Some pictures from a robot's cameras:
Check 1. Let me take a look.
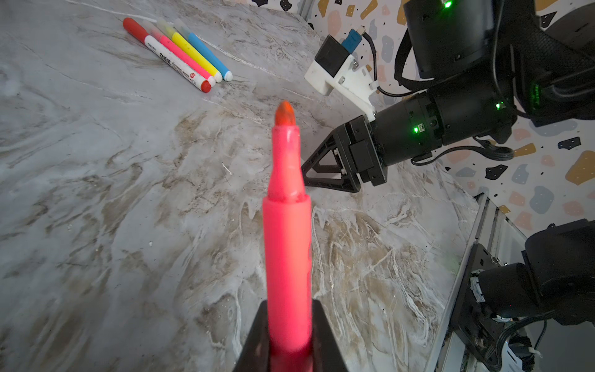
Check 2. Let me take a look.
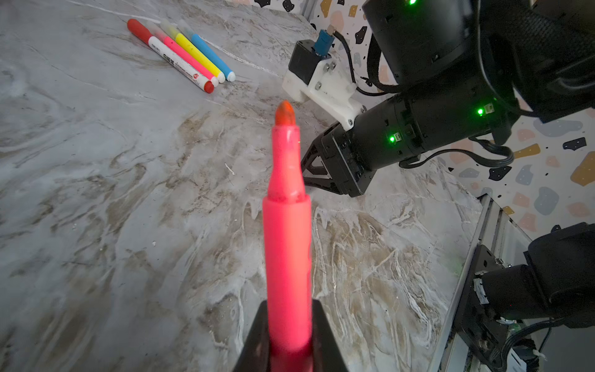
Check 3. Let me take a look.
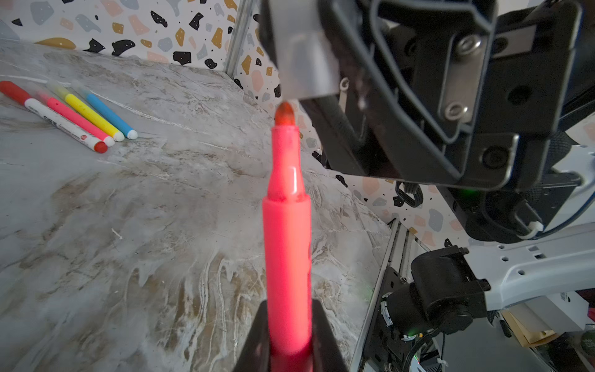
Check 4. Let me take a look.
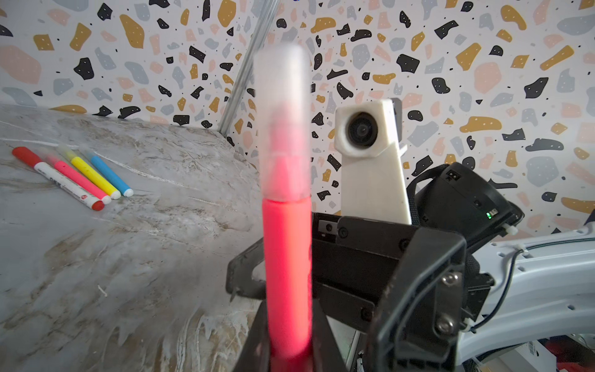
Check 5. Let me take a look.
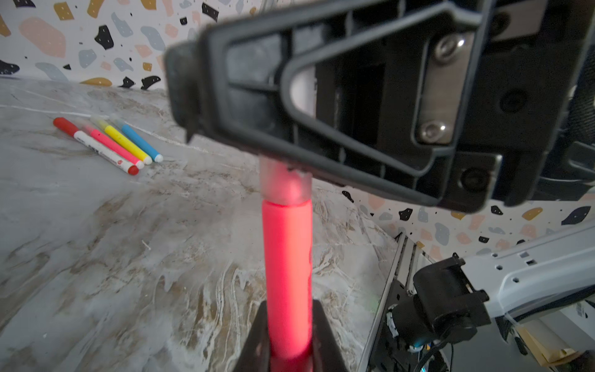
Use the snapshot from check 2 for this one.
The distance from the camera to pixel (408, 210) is 368mm.
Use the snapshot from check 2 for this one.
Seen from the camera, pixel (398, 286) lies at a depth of 276mm.
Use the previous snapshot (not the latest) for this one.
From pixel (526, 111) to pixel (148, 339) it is 796mm.
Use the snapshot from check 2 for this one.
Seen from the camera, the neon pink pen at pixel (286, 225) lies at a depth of 57mm.
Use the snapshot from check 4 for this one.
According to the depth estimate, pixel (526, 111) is 466mm from the camera.
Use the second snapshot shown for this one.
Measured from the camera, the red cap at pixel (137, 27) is 301mm away.
